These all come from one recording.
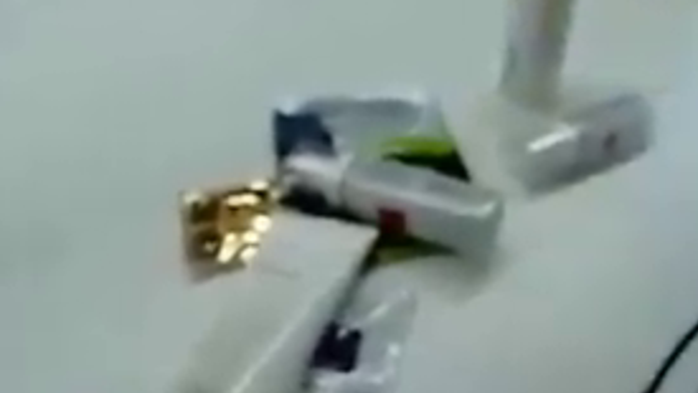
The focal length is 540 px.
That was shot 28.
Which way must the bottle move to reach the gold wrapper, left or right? left
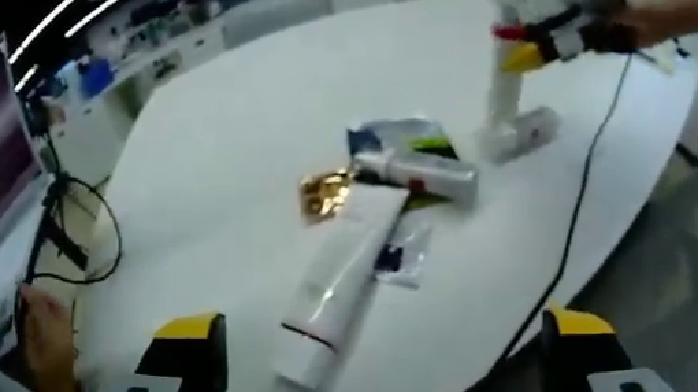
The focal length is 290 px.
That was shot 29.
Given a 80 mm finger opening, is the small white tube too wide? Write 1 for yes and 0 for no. 0
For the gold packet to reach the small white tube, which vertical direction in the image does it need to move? down
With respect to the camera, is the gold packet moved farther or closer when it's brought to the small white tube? closer
